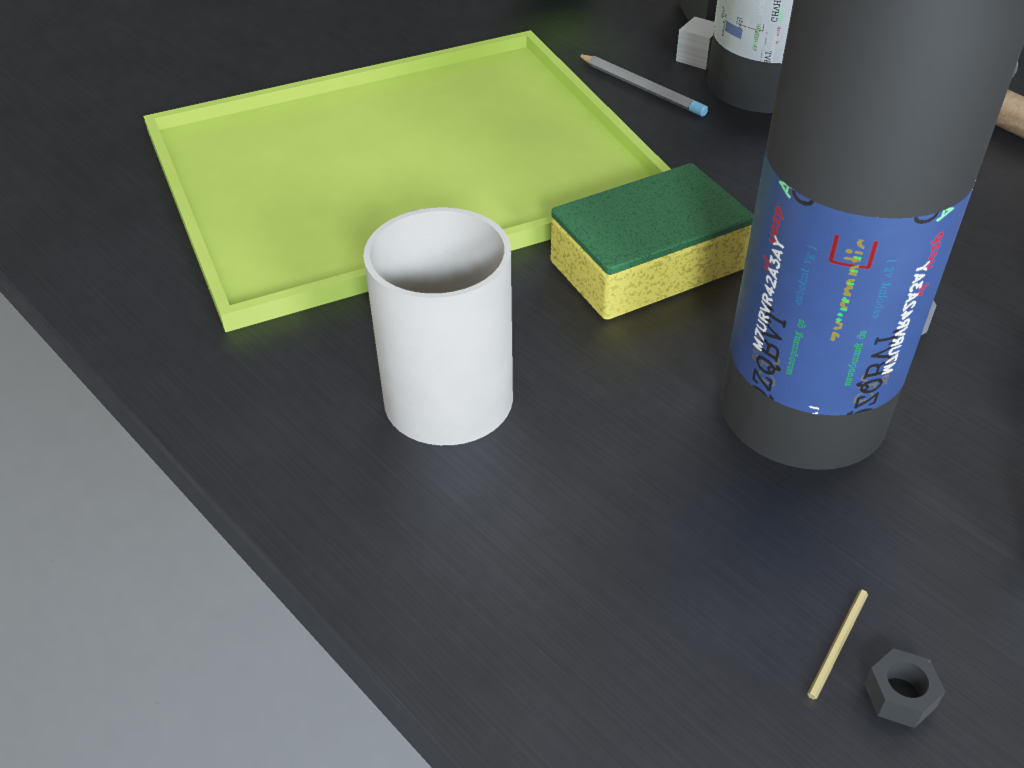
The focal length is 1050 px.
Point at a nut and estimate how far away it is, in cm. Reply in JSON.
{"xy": [910, 673], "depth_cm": 44.3}
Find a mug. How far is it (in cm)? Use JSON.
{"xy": [442, 333], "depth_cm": 49.2}
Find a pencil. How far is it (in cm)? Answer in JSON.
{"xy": [646, 85], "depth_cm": 79.7}
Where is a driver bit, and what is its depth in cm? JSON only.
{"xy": [837, 645], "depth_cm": 45.6}
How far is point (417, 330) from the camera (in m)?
0.49
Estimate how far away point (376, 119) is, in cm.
77.2
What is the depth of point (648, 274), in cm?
60.5
